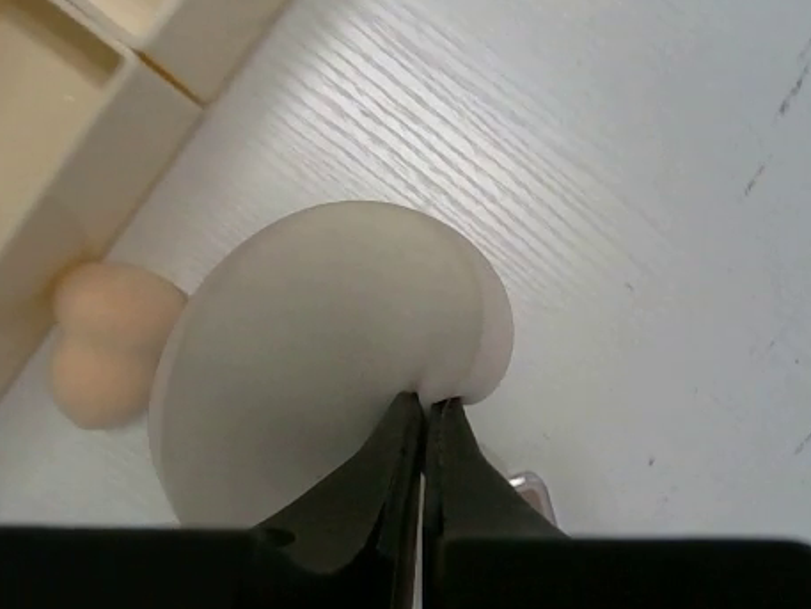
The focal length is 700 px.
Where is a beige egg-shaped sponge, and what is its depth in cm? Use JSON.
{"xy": [116, 309], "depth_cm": 21.1}
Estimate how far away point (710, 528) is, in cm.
27.6
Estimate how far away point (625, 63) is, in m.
0.251
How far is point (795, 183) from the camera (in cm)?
26.3
